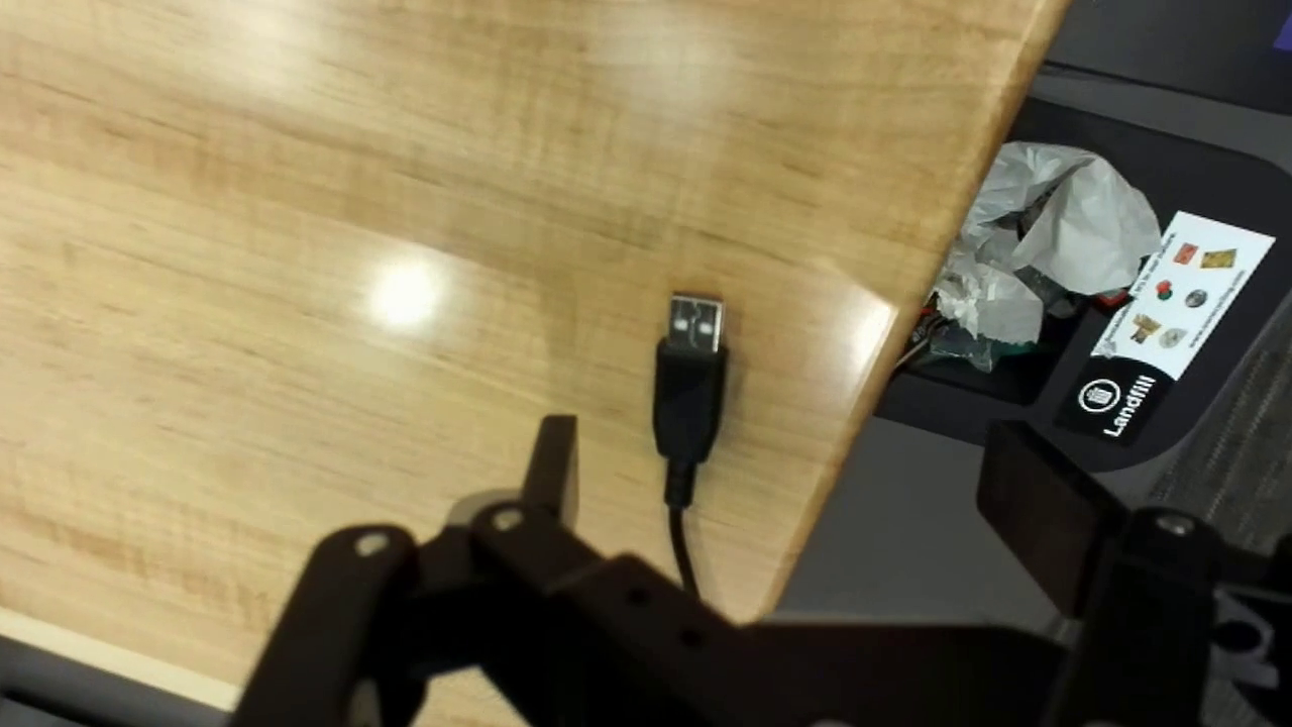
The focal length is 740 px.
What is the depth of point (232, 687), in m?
0.274
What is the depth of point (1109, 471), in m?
0.692
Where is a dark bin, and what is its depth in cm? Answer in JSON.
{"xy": [1201, 192], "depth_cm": 56.8}
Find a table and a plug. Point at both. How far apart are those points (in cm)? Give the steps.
Table: pixel (203, 455), depth ≈ 22.3 cm
Plug: pixel (695, 328), depth ≈ 17.2 cm
Offset across the image ≈ 14.9 cm
Depth offset = 22.3 − 17.2 = 5.1 cm
Straight-line distance = √(offset across the image² + depth offset²) = √(14.9² + 5.1²) = 15.7 cm
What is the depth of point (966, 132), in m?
0.148
